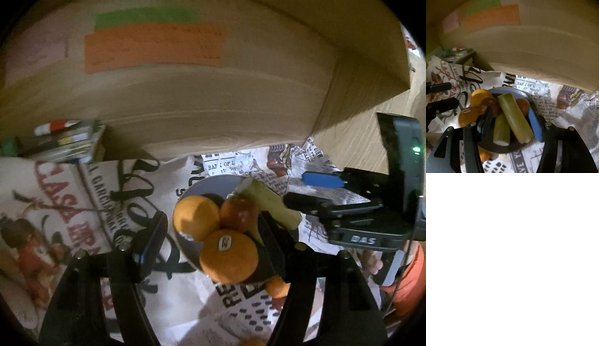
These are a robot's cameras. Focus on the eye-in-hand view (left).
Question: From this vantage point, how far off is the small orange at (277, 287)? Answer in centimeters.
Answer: ~15.2 cm

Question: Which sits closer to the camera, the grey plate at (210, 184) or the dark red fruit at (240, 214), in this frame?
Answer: The dark red fruit

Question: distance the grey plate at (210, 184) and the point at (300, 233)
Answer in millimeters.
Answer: ~184 mm

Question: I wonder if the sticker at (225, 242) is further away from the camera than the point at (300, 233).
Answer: Nope

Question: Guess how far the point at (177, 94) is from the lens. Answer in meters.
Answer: ~0.228 m

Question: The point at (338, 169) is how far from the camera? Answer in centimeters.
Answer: ~33.9 cm

